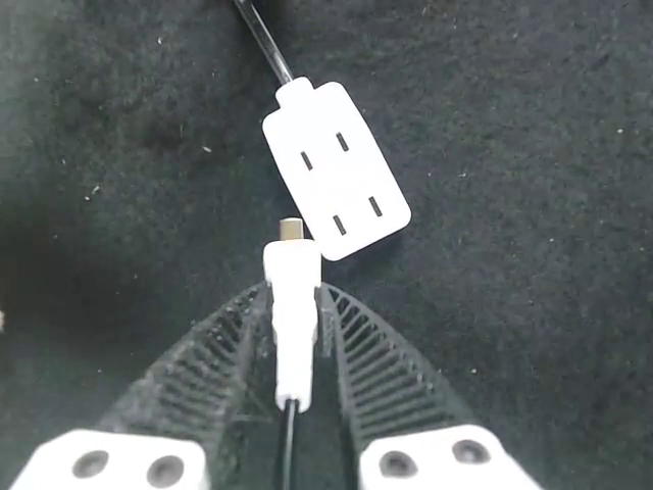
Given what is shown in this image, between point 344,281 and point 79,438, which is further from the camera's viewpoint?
point 344,281

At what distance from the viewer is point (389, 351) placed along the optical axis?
0.10m

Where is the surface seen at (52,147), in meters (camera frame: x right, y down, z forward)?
(-0.091, -0.031, 0.158)

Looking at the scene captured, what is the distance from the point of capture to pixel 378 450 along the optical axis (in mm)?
75

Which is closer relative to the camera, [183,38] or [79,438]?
[79,438]

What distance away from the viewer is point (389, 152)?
0.15 m

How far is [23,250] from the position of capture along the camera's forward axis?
16.0 cm

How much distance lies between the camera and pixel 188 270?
159 mm

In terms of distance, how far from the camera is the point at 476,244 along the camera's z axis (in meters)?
0.16

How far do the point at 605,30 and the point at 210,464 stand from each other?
168 millimetres

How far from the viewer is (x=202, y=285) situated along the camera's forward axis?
159 millimetres

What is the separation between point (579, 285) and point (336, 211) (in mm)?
86

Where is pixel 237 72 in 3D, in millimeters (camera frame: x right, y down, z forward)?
(-28, -55, 154)

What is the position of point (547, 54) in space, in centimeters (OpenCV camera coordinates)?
(7.3, -5.9, 15.0)

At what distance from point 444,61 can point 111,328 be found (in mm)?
144

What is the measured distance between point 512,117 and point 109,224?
0.458 feet

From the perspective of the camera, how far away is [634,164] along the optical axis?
0.500 ft

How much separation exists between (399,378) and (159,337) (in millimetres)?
99

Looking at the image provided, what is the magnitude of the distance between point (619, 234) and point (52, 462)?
0.547ft

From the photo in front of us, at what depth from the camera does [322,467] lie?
6.33 inches
